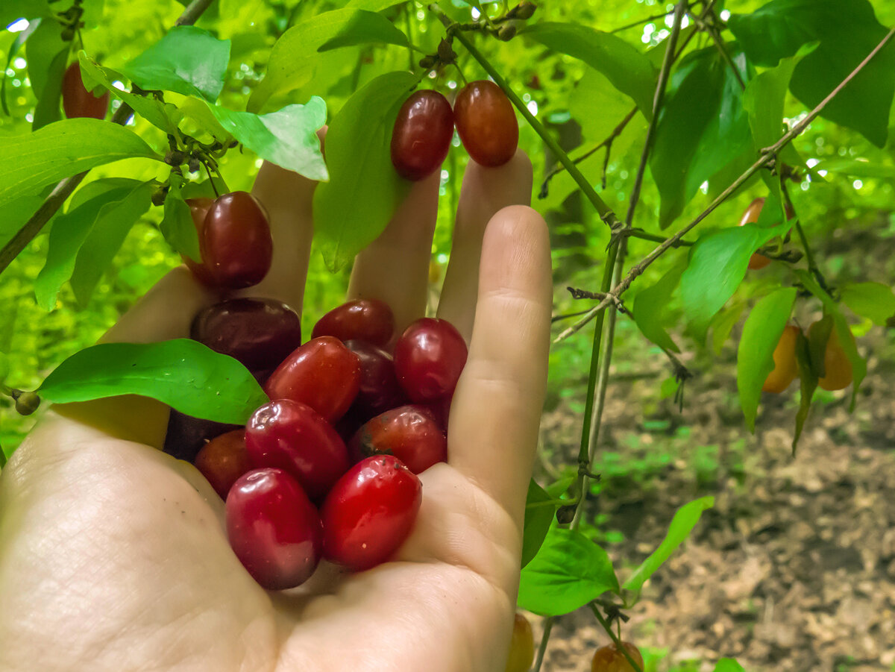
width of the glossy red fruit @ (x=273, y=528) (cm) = 1.6
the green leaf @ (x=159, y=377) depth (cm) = 15.7
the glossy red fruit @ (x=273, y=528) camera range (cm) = 16.1
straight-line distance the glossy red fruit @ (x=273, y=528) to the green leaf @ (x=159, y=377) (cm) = 3.3
